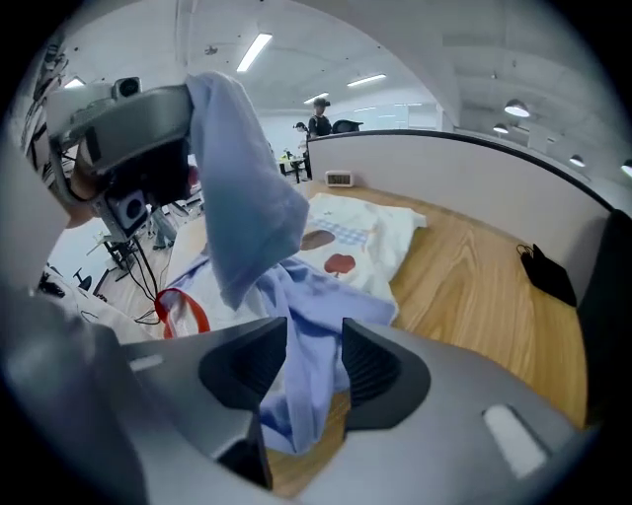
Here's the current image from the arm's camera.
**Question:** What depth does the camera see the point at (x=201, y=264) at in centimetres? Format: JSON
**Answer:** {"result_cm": 27.9}

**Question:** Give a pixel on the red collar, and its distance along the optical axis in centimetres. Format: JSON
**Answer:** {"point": [182, 310], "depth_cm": 19.5}

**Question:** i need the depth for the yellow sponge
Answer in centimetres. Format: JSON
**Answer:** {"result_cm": null}

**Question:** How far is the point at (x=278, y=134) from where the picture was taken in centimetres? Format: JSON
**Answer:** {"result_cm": 449.7}

